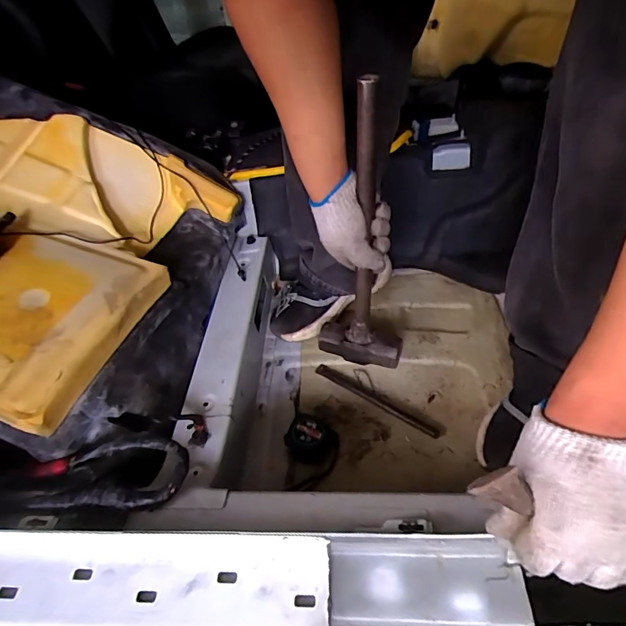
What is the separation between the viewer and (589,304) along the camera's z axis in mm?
473

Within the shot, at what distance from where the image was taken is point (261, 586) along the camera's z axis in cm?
41.2

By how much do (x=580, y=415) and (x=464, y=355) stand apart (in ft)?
1.339

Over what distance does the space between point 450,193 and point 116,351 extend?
2.105ft

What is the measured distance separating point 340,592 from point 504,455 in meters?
0.263

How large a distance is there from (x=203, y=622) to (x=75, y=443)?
0.258 meters

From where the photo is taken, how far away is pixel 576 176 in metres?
0.412

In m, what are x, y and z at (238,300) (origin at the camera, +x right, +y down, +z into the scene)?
(-0.133, -0.023, 0.768)

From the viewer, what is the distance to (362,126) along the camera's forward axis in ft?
1.544

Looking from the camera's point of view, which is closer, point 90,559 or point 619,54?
point 619,54

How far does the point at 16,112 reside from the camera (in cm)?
69.2

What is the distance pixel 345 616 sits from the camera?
0.398 metres

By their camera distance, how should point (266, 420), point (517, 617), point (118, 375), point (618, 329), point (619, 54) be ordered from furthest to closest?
1. point (266, 420)
2. point (118, 375)
3. point (517, 617)
4. point (619, 54)
5. point (618, 329)

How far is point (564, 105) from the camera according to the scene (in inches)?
16.92

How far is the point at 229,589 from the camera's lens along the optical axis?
0.417m

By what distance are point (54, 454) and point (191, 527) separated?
0.209 m

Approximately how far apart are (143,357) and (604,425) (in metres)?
0.553

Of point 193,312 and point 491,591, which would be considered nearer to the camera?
point 491,591

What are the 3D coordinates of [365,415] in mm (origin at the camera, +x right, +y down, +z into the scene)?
(82, 159, 670)

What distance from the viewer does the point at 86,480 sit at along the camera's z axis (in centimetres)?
49.0

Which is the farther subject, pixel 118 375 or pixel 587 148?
pixel 118 375

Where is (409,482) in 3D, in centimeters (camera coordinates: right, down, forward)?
(12.8, 22.5, 56.9)

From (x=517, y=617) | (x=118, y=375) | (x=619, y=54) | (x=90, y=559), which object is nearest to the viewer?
(x=619, y=54)
